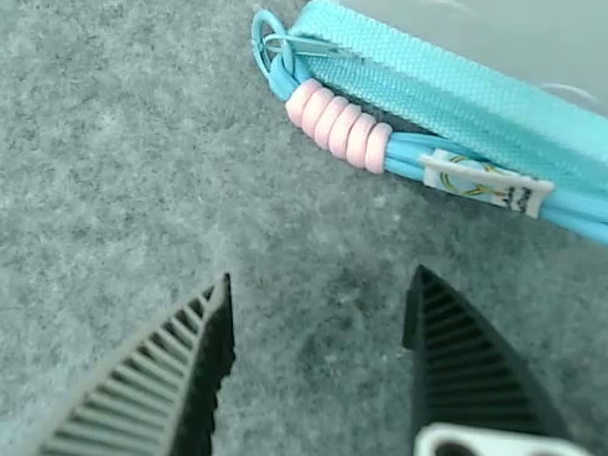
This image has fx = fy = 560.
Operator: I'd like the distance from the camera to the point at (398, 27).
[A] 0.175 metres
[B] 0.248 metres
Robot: [A]
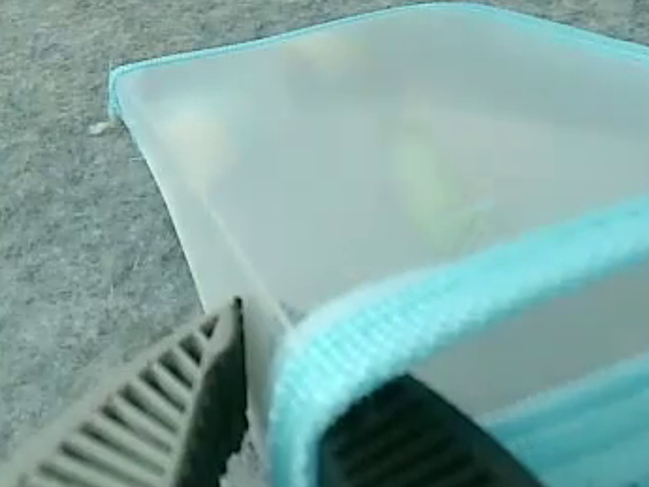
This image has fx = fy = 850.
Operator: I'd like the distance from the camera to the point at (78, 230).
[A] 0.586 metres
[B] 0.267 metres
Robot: [B]
